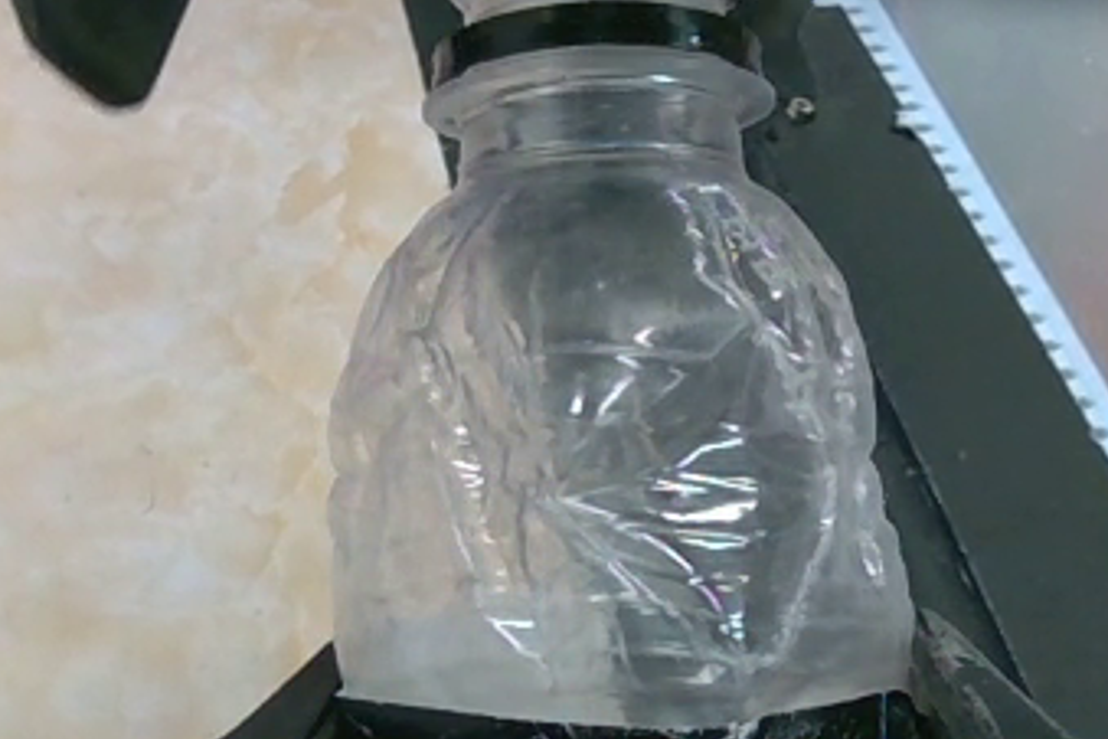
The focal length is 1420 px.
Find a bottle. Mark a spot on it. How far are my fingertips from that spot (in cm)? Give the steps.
Where the fingertips would meet: at (650, 652), depth ≈ 14.9 cm
Bottle: at (622, 580), depth ≈ 10.7 cm
Ahead = object depth − fingertip depth = 10.7 − 14.9 = -4.2 cm
Right of the fingertips ≈ -0.2 cm
Down from the fingertips ≈ -1.1 cm
Total distance = √(ahead² + right² + down²) = √((-4.2)² + (-0.2)² + (-1.1)²) = 4.3 cm
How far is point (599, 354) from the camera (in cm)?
11.2
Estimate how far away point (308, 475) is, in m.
0.36
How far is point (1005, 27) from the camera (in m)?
0.51
